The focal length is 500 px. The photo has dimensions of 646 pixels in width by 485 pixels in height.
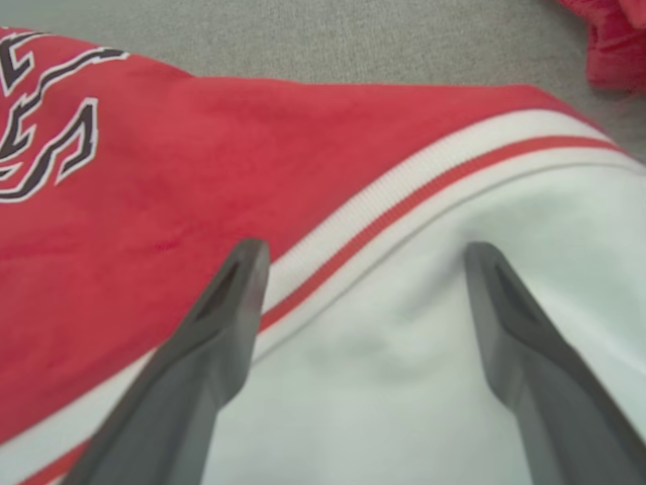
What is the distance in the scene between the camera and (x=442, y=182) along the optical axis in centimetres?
10.8

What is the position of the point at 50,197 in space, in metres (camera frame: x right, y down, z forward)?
(-0.081, -0.013, 0.152)

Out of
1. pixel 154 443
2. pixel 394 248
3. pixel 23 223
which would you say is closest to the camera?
pixel 154 443

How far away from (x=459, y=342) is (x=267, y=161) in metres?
0.06

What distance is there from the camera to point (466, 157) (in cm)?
10.8

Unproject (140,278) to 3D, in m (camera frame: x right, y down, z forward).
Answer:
(-0.043, 0.009, 0.123)

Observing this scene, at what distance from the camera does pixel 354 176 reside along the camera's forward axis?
0.385ft

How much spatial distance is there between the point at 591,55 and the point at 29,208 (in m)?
0.17

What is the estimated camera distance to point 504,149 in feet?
0.35

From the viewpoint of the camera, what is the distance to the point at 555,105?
0.373 ft

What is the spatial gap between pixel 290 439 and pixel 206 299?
0.113 ft

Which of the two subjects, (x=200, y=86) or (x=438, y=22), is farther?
(x=438, y=22)

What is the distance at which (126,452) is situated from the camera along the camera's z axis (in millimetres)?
67

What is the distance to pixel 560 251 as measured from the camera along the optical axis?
101 mm

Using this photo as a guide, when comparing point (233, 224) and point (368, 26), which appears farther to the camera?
point (368, 26)

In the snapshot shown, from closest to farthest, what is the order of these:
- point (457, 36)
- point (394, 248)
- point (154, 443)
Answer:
point (154, 443) → point (394, 248) → point (457, 36)

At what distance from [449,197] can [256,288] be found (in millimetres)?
45

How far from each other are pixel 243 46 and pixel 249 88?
0.07m

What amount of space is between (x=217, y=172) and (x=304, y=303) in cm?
4.3

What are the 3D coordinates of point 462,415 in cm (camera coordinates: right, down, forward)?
(2.7, 3.3, 9.7)

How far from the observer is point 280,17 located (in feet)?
0.69

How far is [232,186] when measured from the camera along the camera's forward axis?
12.7 centimetres
